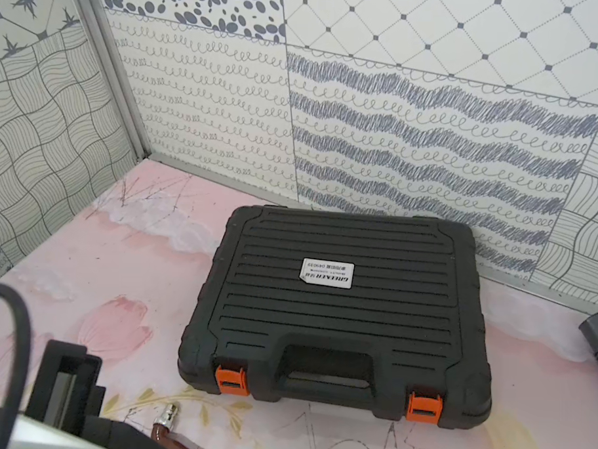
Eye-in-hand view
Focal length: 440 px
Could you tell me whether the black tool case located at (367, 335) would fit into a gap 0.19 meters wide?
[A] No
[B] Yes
[A] No
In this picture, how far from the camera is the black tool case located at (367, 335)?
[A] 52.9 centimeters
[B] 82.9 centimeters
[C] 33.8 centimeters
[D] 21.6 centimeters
[A] 52.9 centimeters
